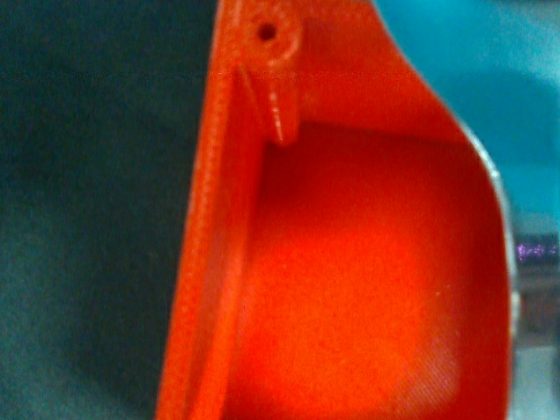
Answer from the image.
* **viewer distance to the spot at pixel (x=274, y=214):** 5.8 inches
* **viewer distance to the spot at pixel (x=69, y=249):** 5.9 inches
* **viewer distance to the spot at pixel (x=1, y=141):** 6.0 inches
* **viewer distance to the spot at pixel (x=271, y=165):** 5.8 inches
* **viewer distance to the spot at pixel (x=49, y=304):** 5.9 inches
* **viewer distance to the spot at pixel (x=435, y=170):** 5.8 inches
